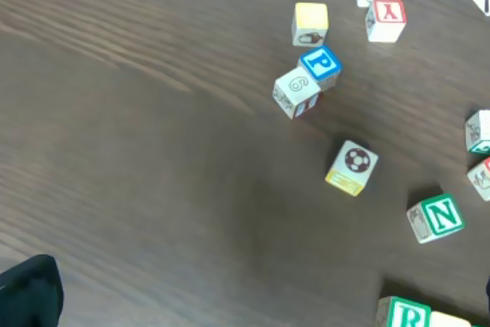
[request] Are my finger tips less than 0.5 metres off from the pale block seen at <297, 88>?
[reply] Yes
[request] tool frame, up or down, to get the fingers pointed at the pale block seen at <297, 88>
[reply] Down
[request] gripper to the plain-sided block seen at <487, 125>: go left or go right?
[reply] Right
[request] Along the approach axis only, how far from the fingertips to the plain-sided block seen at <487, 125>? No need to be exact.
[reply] Roughly 0.27 metres
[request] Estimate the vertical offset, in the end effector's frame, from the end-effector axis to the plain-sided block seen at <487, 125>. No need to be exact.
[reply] 0.10 metres down
